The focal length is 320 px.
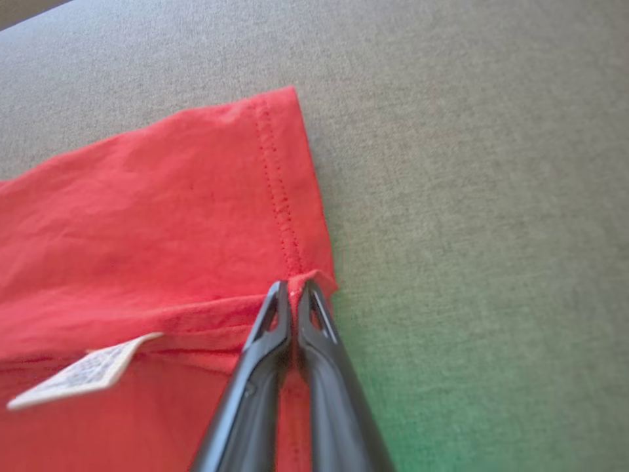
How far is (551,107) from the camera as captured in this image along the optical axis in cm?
13.9

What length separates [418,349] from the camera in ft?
0.368

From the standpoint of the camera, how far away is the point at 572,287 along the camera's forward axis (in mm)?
113

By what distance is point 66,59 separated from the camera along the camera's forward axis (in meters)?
0.198

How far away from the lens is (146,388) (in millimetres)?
107

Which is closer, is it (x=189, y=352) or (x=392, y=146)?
(x=189, y=352)

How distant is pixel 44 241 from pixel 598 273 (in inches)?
8.30

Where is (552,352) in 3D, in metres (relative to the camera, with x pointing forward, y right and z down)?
(0.107, 0.078, 0.038)

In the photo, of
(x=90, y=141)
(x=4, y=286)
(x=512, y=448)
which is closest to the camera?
(x=512, y=448)

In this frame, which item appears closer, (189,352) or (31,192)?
(189,352)

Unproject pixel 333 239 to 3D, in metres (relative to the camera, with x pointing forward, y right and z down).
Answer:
(0.130, 0.007, 0.002)

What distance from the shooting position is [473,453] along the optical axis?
100 mm

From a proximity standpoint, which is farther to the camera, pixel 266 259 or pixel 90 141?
pixel 90 141

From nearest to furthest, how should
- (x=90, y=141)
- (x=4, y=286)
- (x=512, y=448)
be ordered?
(x=512, y=448)
(x=4, y=286)
(x=90, y=141)

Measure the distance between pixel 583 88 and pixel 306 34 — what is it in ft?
0.420

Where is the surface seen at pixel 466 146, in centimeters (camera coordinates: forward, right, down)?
(13.7, 6.1, -3.5)

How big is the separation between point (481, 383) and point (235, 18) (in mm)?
221

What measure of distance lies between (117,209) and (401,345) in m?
0.123

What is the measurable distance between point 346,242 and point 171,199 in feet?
0.242

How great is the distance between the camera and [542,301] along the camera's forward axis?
11.2 centimetres

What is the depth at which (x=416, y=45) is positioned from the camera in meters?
0.162

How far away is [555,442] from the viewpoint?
0.098m
